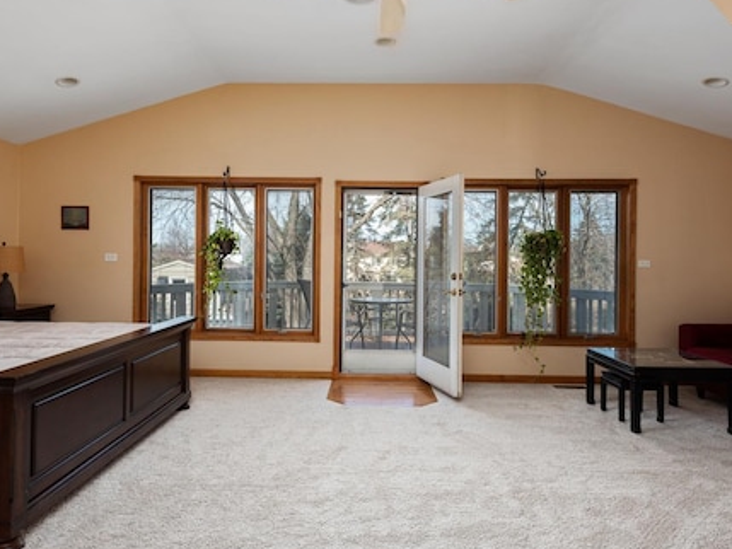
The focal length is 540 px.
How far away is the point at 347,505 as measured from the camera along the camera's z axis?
108 inches

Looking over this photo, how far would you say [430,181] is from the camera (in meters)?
5.53

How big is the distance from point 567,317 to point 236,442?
3.61 metres

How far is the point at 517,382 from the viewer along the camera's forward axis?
5519 mm

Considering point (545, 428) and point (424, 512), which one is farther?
point (545, 428)

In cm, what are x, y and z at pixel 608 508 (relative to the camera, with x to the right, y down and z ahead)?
(120, 116, 274)

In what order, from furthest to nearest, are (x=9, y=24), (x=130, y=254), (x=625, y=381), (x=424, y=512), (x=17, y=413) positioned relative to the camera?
(x=130, y=254)
(x=625, y=381)
(x=9, y=24)
(x=424, y=512)
(x=17, y=413)

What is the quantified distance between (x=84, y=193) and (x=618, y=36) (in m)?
5.15

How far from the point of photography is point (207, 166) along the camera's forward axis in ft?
18.1

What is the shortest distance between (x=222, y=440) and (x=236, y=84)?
362 cm

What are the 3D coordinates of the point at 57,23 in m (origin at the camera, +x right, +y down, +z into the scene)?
(-2.13, -1.74, 3.62)

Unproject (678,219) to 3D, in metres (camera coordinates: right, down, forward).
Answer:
(3.13, -0.56, 5.47)

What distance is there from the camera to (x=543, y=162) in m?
5.49

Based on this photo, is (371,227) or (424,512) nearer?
(424,512)

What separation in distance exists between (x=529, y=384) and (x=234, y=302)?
314cm

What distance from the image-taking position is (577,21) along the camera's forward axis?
159 inches

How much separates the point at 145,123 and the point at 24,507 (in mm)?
4159

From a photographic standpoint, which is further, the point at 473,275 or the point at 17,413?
the point at 473,275

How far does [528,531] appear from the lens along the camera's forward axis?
251cm

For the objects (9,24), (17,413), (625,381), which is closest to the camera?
(17,413)

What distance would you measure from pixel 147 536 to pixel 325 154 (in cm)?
397

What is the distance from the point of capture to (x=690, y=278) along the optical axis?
5489mm

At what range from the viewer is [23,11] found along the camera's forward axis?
3.40 meters
